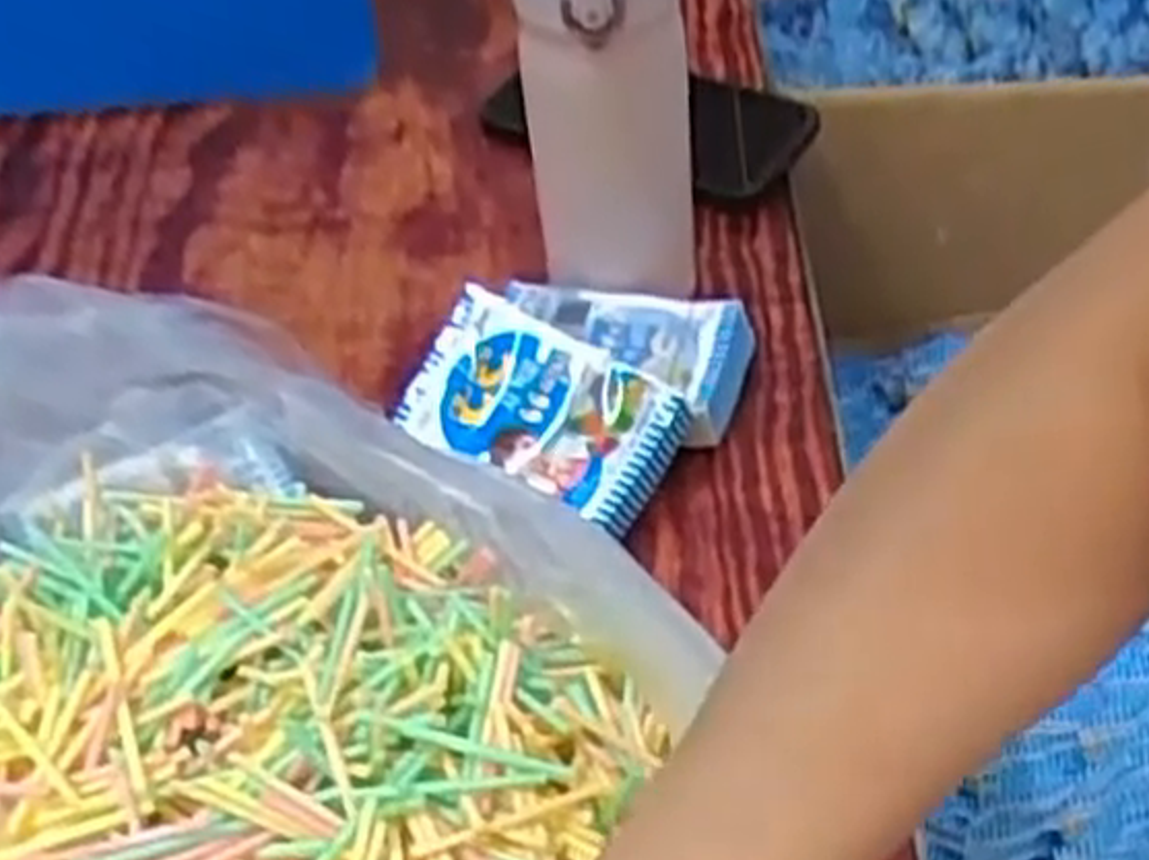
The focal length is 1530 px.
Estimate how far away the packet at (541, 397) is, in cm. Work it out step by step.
Edge pixels: (429, 349), (665, 477)
Real span ≈ 10.8 cm
Span in pixels = √((665 - 429)² + (477 - 349)²) = 268 px
Depth = focal length · real span / span in pixels = 1530 · 10.8 / 268 = 61.7 cm
